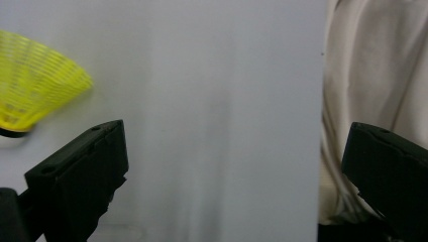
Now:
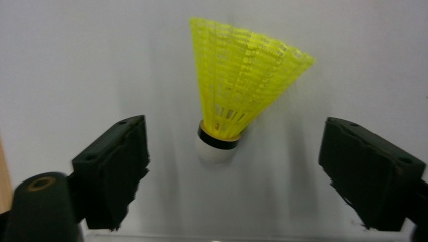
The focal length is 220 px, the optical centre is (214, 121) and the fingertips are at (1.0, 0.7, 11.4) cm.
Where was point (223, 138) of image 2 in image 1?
[10, 128]
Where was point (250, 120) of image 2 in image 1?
[39, 118]
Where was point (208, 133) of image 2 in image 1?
out of view
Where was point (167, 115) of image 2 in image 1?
out of view
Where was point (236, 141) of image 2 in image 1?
[25, 132]
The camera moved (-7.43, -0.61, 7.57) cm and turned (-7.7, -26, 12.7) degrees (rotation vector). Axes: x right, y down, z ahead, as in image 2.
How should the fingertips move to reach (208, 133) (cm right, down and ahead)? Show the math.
In image 1: out of view, so can't triangulate
Depth by eye ≈ 12.7 cm
Right of the camera = (x - centre x) * depth / focal length = (208 - 214) * 12.7 / 220 = -0.3 cm
Down from the camera = (y - centre y) * depth / focal length = (133 - 121) * 12.7 / 220 = 0.7 cm
Offset = (right, down, depth) - fingertips = (-0.3, 0.7, 12.7) - (1.0, 0.7, 11.4) = (-1.3, 0.0, 1.3) cm
If I closed now, would that point be between the fingertips? maybe
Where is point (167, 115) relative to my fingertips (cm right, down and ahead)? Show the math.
In image 1: out of view, so can't triangulate
Depth by eye ≈ 16.3 cm
Right of the camera = (x - centre x) * depth / focal length = (167 - 214) * 16.3 / 220 = -3.5 cm
Down from the camera = (y - centre y) * depth / focal length = (115 - 121) * 16.3 / 220 = -0.4 cm
Offset = (right, down, depth) - fingertips = (-3.5, -0.4, 16.3) - (1.0, 0.7, 11.4) = (-4.5, -1.1, 4.9) cm
If I closed now, would that point be between the fingertips? no
